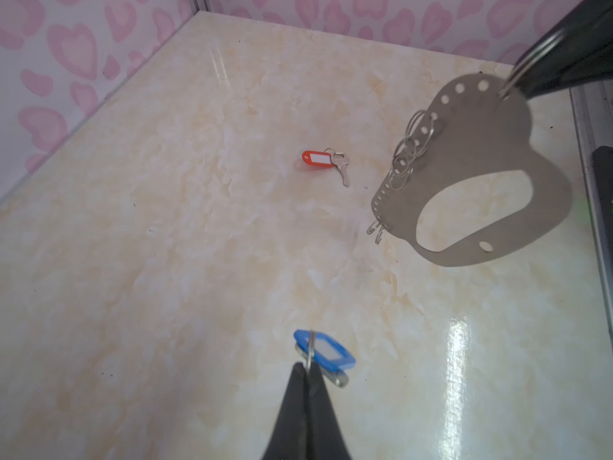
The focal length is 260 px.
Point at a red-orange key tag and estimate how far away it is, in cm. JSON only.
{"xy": [315, 158], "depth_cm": 34.1}
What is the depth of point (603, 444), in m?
0.210
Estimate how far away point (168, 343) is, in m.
0.256
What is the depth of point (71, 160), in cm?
37.2
